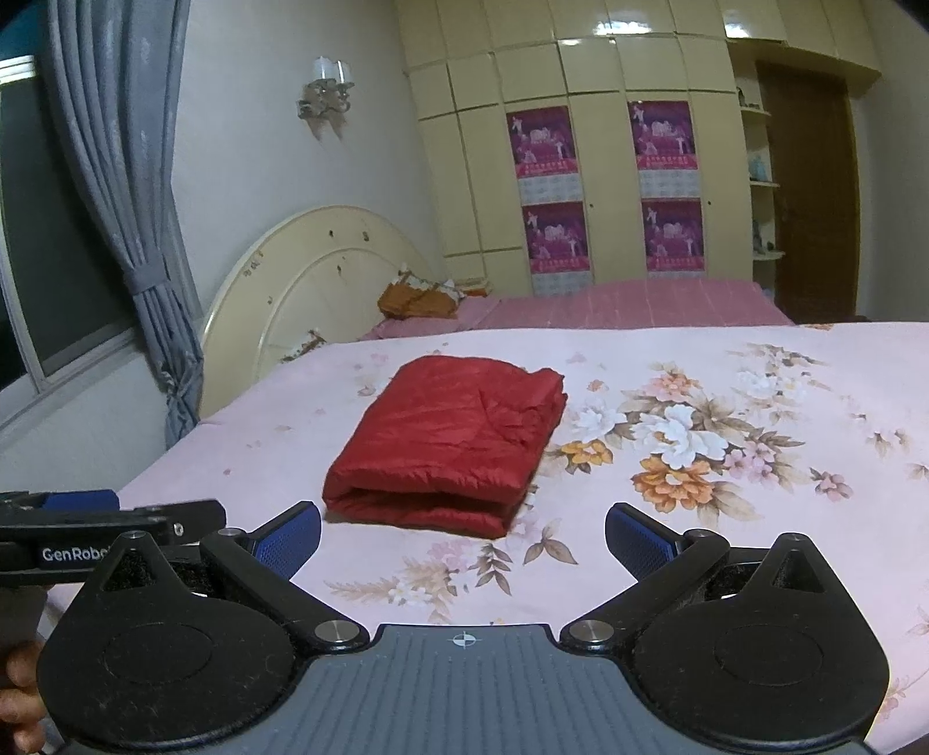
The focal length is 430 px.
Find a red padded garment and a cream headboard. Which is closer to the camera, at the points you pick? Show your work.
Red padded garment: pixel (446, 452), depth ≈ 41.3 cm
Cream headboard: pixel (317, 271), depth ≈ 153.5 cm
Depths: 41.3 < 153.5
Answer: red padded garment
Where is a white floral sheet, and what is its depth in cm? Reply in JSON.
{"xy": [749, 434], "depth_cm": 45.2}
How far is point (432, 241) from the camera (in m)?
2.540
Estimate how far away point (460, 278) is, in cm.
276.0
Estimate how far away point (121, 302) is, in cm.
85.1
